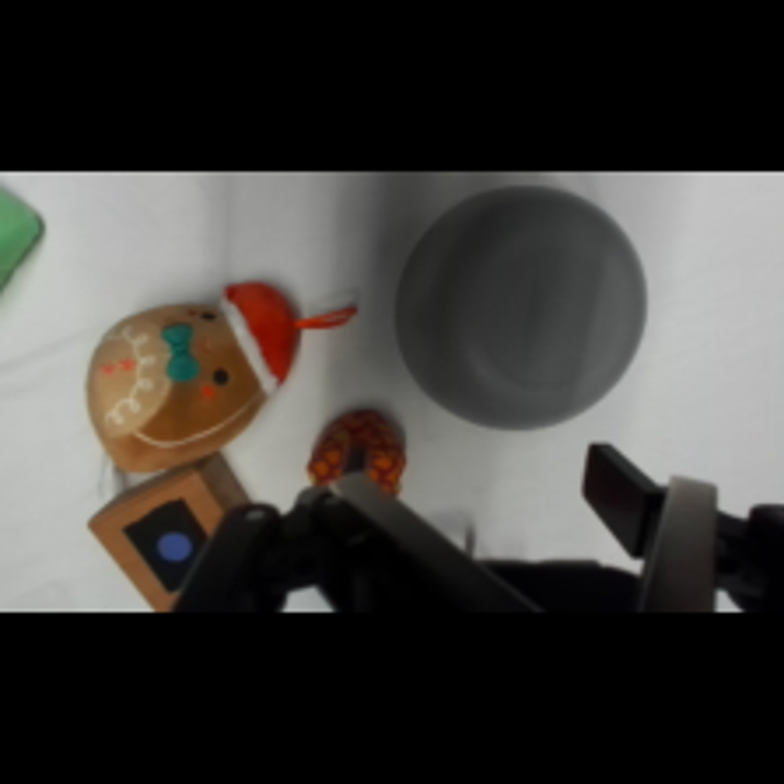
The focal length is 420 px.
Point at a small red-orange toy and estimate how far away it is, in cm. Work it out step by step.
Pixel: (379, 460)
Opposite edges: (319, 444), (402, 456)
Apparent size = √((402 - 319)² + (456 - 444)²) = 84 px
True size ≈ 5.8 cm
Depth = focal length · true size / apparent size = 420 · 5.8 / 84 = 29.0 cm
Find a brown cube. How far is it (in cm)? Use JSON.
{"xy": [152, 533], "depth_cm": 29.5}
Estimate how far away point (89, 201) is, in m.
0.276
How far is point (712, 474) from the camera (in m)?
0.357
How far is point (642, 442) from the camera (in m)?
0.345
